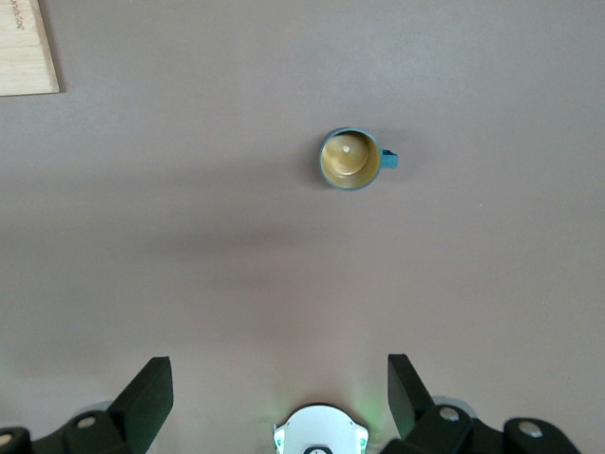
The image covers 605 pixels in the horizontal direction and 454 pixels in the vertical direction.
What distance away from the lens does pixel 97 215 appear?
623mm

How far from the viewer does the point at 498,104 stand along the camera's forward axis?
53.4 centimetres

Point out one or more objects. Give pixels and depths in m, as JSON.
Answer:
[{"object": "cup", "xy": [350, 159], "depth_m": 0.566}]

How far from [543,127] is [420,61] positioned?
211 millimetres

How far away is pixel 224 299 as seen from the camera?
66.2cm

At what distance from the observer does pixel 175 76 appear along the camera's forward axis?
0.546 meters

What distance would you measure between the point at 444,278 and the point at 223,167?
0.412 meters

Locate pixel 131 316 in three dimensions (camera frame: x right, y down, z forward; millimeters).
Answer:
(-320, 168, 684)

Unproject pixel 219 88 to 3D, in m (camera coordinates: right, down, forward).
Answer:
(-0.123, -0.206, 0.548)

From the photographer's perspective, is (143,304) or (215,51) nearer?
(215,51)

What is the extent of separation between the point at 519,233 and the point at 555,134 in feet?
0.520

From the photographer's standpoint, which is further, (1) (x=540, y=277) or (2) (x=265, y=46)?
(1) (x=540, y=277)

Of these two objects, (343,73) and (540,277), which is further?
(540,277)

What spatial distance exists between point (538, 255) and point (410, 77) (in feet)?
1.187

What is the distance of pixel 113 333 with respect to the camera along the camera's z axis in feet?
2.293

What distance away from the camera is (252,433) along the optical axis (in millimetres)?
760

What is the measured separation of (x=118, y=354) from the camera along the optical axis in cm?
71.4

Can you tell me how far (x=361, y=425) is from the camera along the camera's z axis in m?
0.736
